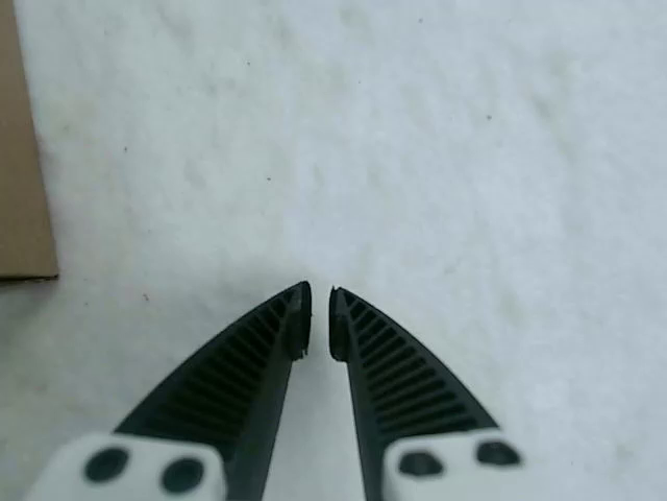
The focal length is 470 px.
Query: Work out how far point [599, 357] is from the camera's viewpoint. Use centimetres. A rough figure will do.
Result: Estimated at 18 centimetres.
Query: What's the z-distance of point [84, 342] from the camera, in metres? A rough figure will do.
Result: Around 0.17 metres.
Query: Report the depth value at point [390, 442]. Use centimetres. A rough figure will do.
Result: It's roughly 9 centimetres from the lens.
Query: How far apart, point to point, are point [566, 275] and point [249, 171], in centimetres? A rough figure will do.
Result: 13 centimetres or so.
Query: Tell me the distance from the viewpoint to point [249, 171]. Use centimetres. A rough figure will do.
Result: Looks like 18 centimetres.
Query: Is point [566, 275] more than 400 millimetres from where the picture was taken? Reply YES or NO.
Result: NO
